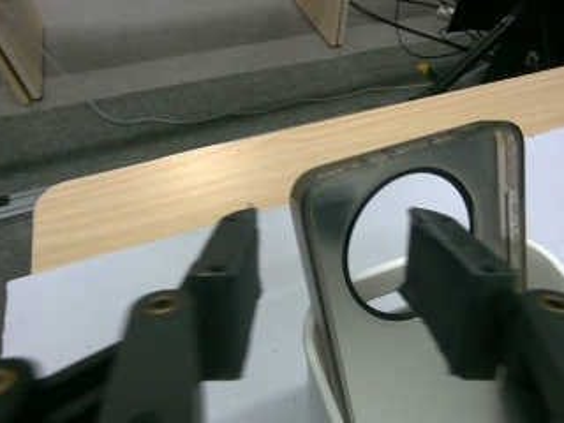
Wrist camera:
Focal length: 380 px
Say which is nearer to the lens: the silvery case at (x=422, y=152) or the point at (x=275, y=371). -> silvery case at (x=422, y=152)
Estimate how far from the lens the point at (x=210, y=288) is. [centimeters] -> 7.4
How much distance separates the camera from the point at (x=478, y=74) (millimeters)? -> 1475
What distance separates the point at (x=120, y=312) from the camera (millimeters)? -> 226
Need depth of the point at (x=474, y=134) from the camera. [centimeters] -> 11.9
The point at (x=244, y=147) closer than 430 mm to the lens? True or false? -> True.
